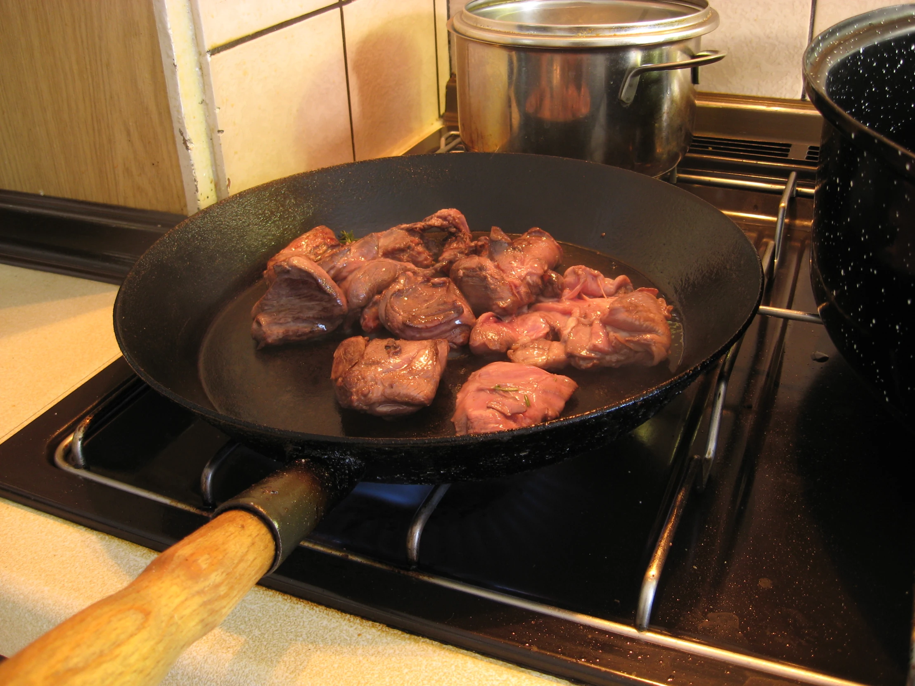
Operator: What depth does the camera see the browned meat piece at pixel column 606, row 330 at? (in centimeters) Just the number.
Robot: 47.6
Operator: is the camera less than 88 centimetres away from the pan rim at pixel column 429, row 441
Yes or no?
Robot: yes
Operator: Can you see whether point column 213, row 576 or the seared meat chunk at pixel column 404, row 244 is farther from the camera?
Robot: seared meat chunk at pixel column 404, row 244
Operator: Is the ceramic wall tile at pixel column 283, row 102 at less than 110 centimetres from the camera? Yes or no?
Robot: yes
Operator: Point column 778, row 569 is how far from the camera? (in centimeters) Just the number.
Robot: 39.9
